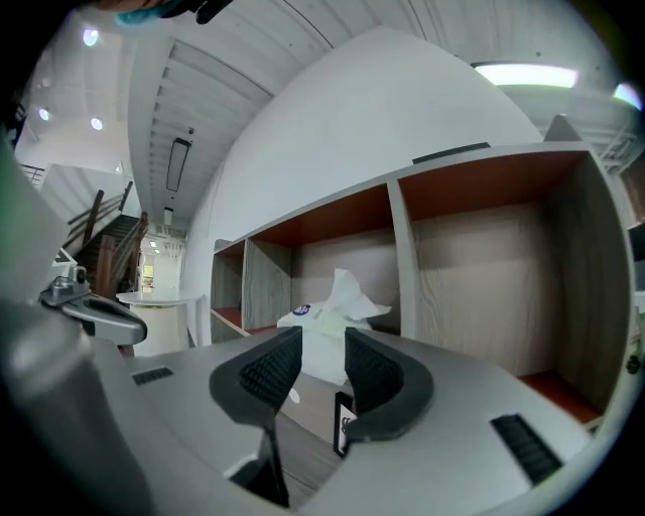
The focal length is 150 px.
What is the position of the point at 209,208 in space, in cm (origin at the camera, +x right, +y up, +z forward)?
(-135.4, 56.2, 151.5)

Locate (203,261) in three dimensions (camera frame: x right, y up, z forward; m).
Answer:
(-1.167, -0.059, 1.253)

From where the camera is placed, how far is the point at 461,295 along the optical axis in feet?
0.576

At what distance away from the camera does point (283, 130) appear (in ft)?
2.030

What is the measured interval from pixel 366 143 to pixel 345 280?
1.133 ft

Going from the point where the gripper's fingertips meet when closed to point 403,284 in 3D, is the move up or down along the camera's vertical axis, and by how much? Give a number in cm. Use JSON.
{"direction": "up", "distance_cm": 2.8}

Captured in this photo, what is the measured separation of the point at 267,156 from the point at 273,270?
2.072ft

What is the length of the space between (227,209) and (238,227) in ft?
1.191

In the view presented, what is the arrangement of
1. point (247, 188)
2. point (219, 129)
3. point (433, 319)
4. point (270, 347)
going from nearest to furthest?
point (270, 347) → point (433, 319) → point (247, 188) → point (219, 129)

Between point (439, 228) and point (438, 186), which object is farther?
point (439, 228)

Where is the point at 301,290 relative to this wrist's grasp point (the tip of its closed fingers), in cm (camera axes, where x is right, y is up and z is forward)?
(-4.7, -3.6, 26.7)

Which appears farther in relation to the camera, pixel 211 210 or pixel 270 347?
pixel 211 210

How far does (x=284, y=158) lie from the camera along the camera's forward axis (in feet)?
1.789

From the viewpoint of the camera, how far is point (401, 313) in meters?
0.117

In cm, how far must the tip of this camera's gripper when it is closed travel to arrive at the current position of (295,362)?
3.0

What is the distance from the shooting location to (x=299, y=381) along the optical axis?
0.333 meters

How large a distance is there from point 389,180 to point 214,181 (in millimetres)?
2425

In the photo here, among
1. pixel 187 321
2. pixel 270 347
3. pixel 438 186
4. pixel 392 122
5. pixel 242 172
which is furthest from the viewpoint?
pixel 187 321

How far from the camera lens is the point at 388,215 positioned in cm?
21.7

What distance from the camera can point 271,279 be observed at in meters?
0.357

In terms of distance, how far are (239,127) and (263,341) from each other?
2302mm

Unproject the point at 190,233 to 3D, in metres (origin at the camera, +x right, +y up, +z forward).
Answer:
(-2.750, 0.460, 2.561)

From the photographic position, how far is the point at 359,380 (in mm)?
86

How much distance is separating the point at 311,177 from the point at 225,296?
52.8 cm

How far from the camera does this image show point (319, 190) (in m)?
0.389

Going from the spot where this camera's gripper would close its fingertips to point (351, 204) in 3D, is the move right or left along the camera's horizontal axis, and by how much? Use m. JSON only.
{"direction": "right", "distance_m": 0.043}

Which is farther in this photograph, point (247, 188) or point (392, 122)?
point (247, 188)
